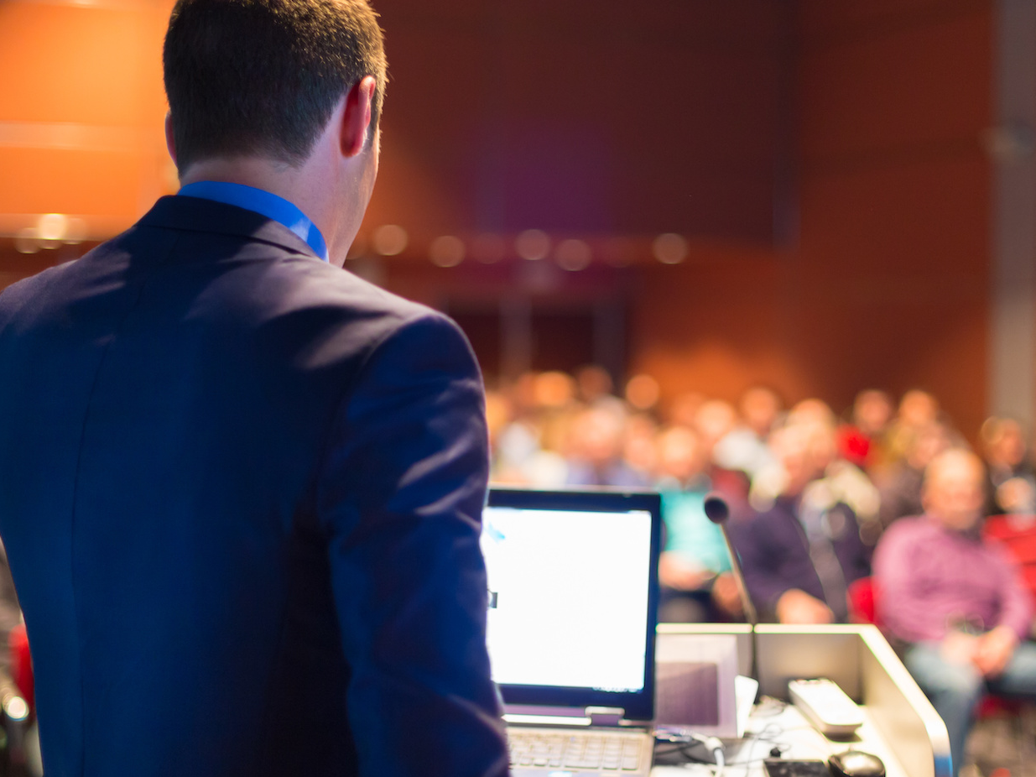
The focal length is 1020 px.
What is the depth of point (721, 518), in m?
1.756
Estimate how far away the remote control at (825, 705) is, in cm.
178.2
